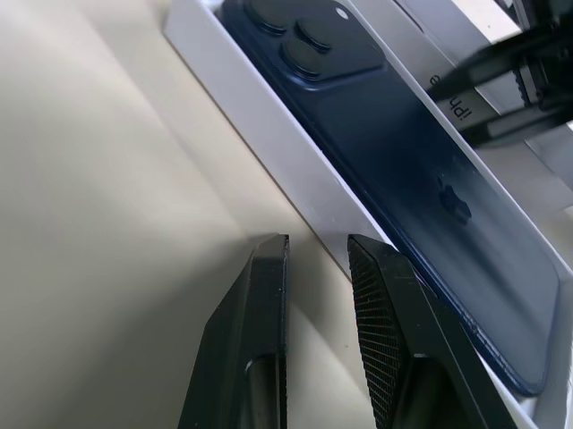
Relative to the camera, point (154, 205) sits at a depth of 9.1 cm.
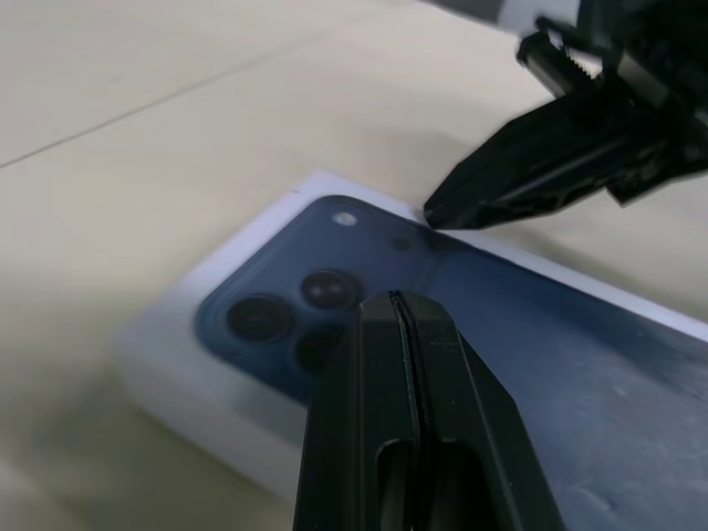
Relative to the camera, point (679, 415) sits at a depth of 10.9 cm.
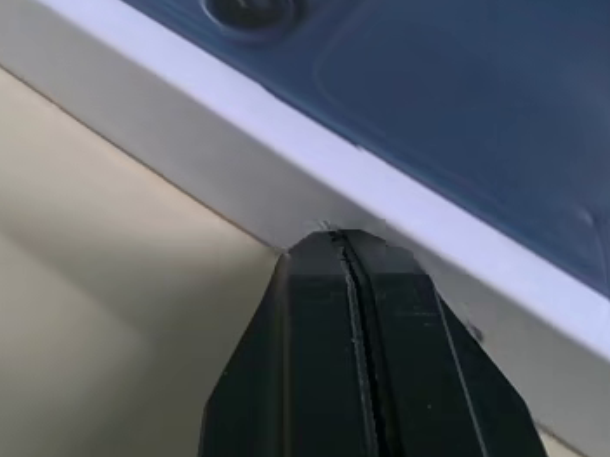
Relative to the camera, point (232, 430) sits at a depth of 6.1 cm.
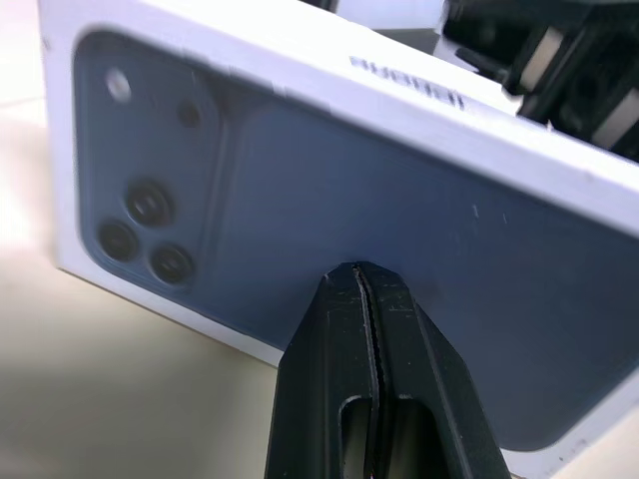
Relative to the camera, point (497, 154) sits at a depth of 7.9 cm.
